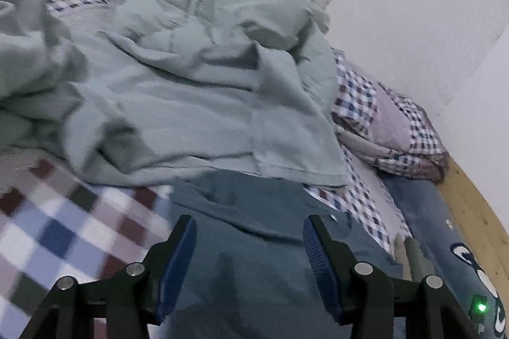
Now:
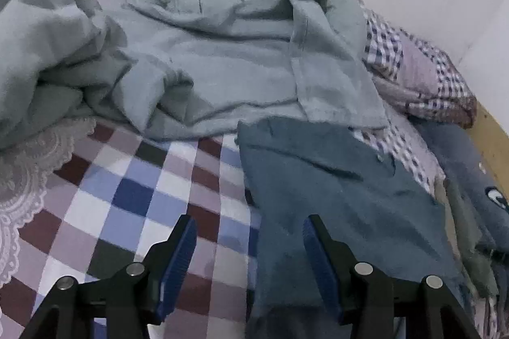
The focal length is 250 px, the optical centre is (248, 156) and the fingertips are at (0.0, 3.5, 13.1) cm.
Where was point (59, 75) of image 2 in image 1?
[13, 103]
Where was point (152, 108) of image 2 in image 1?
[91, 153]
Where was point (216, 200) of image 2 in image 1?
[136, 254]
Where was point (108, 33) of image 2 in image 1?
[69, 65]
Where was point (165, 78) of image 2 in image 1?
[108, 124]
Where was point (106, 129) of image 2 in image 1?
[47, 166]
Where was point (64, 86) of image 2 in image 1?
[17, 115]
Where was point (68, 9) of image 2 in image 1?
[32, 36]
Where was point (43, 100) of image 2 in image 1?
out of view
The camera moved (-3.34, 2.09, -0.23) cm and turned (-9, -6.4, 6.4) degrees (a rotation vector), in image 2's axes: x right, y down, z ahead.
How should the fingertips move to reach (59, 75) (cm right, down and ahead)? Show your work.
In image 1: (13, 103)
Lens distortion: too large to triangulate
Depth ≈ 15.6 cm
Right of the camera ≈ -15.7 cm
Down from the camera ≈ -6.7 cm
From the fingertips = (right, down, depth) - fingertips = (-15.7, -6.7, 15.6) - (0.0, 3.5, 13.1) = (-15.7, -10.2, 2.5) cm
Is that point where the fingertips would close? no
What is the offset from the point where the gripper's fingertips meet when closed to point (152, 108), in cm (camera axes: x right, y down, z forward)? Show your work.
In image 1: (91, 153)
Lens distortion: too large to triangulate
Depth ≈ 19.2 cm
Right of the camera ≈ -7.8 cm
Down from the camera ≈ -3.9 cm
From the fingertips = (right, down, depth) - fingertips = (-7.8, -3.9, 19.2) - (0.0, 3.5, 13.1) = (-7.8, -7.4, 6.1) cm
Is that point where the fingertips would close? no
